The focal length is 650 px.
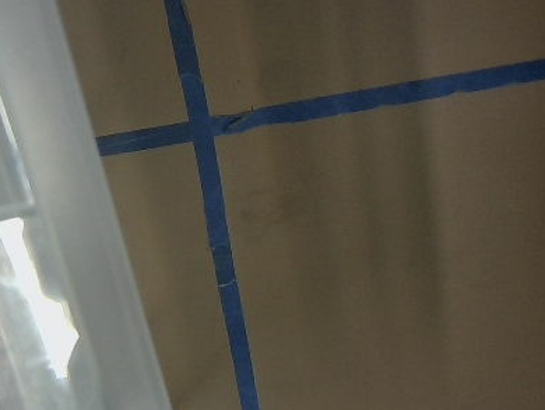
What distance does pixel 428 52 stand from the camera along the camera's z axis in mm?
304

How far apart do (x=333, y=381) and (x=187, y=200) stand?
135 millimetres

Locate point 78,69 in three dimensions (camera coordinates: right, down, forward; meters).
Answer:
(-0.087, -0.061, 0.288)

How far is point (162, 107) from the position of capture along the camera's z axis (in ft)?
0.98

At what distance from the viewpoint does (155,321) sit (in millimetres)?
340

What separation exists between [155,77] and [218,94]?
0.03 m

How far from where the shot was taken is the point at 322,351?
359 millimetres

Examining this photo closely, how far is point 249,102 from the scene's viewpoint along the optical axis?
0.994 feet

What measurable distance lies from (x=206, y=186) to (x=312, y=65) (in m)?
0.08

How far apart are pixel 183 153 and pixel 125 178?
1.22 inches

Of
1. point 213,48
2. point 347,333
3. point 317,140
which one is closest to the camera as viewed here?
point 213,48

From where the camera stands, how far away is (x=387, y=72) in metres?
0.30

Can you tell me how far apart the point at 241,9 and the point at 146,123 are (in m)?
0.07

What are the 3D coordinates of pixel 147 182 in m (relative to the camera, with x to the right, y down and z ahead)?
(-0.061, -0.011, 0.311)

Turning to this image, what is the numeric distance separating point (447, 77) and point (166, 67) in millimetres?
130

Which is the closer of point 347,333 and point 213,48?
point 213,48

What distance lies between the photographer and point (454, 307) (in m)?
0.36

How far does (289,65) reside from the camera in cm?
29.9

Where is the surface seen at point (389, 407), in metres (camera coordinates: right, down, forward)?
(0.066, 0.116, 0.378)

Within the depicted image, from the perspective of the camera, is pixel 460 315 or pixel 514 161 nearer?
pixel 514 161

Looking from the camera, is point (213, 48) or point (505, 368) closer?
point (213, 48)

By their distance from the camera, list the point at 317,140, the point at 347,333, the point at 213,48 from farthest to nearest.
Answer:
the point at 347,333 > the point at 317,140 > the point at 213,48

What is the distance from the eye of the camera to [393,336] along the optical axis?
1.181ft
